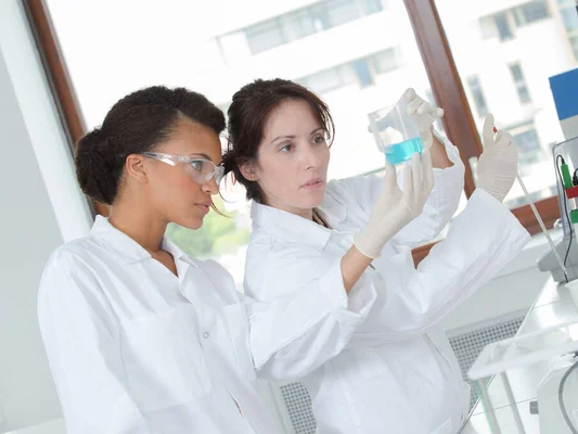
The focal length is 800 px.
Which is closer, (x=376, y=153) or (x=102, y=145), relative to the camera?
(x=102, y=145)

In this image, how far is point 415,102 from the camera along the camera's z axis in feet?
5.69

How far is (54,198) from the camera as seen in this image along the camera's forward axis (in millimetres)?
3180

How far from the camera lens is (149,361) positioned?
5.25 ft

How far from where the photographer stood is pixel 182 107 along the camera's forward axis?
1.79 metres

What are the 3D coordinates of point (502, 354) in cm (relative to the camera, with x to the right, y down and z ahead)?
(33, 21, 124)

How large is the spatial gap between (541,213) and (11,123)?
2128 mm

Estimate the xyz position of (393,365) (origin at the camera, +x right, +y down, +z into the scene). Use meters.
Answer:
(0.23, 0.33, 1.75)

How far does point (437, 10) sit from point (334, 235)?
1.71m

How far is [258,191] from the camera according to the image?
6.51 feet

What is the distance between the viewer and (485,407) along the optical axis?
1.25 meters

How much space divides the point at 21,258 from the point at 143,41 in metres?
1.07

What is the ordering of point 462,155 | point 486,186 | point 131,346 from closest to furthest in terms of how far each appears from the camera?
point 131,346, point 486,186, point 462,155

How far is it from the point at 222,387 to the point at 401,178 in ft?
2.45

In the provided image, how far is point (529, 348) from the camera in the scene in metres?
1.22

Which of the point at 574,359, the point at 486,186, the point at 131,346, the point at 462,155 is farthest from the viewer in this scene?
the point at 462,155

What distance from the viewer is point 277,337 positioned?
1.63m

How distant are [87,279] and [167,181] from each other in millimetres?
273

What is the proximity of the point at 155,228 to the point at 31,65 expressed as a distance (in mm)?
1899

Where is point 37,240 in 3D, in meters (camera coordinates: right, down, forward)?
(-0.98, 0.09, 3.13)

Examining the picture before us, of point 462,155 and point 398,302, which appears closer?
point 398,302

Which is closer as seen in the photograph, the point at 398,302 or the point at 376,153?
the point at 398,302

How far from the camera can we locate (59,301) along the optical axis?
157 centimetres
